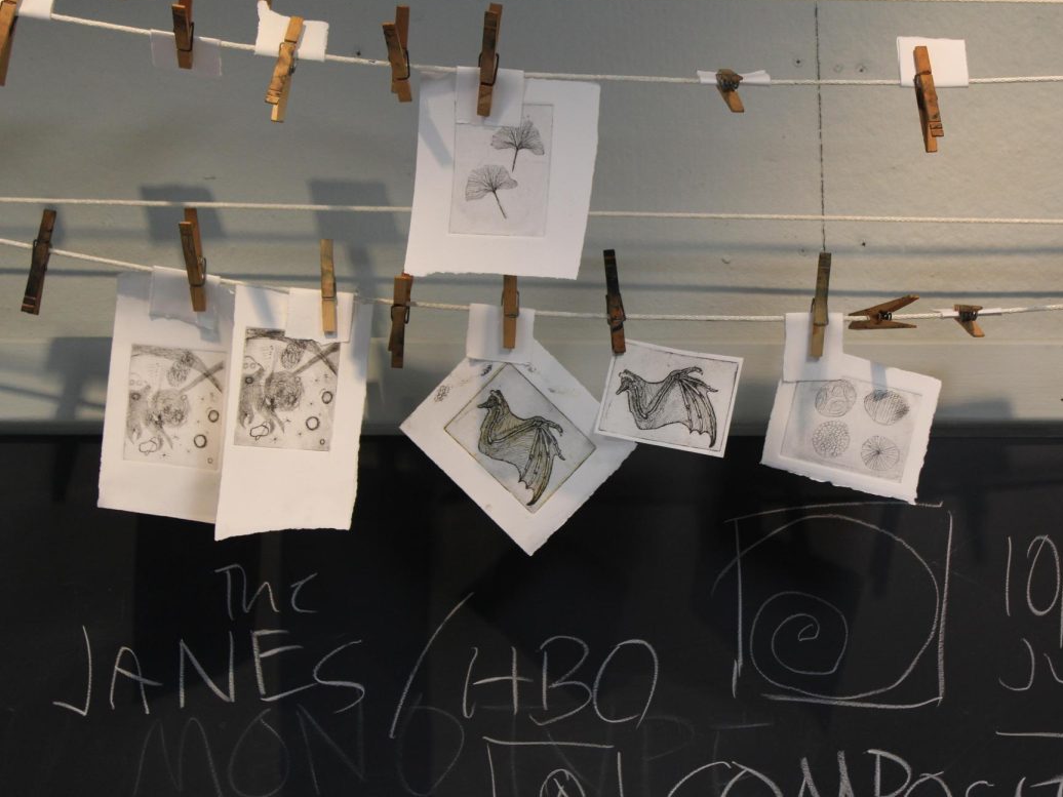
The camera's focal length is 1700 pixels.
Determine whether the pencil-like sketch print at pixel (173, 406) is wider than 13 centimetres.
Nope

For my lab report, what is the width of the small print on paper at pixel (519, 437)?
Approx. 9 centimetres

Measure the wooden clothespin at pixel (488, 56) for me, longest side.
Approx. 7 centimetres

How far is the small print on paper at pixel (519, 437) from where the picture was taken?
Approx. 119 centimetres

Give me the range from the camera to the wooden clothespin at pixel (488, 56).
Approx. 106 centimetres

